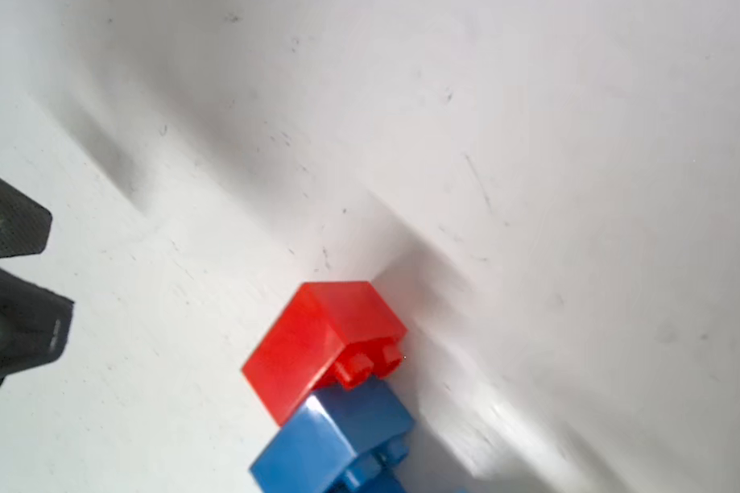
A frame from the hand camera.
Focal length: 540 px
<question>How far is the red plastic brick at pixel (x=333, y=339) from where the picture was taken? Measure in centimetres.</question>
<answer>12.9 centimetres.</answer>
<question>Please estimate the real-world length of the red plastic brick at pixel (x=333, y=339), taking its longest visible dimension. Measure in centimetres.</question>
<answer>4.2 centimetres.</answer>
